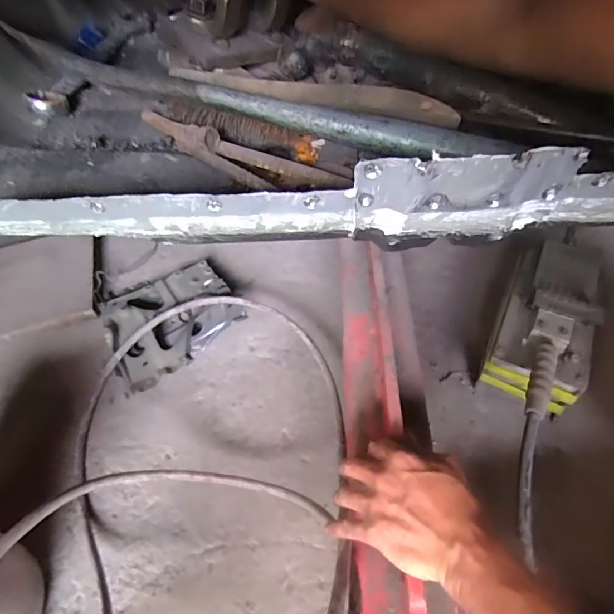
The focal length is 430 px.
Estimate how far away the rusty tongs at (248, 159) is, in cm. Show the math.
Endpoints: (142, 119), (351, 186)
Actual size ≈ 17.1 cm
Size in pixels = √((351 - 142)² + (186 - 119)²) = 219 px
Depth = focal length × actual size / size in pixels = 430 × 17.1 / 219 = 33.6 cm
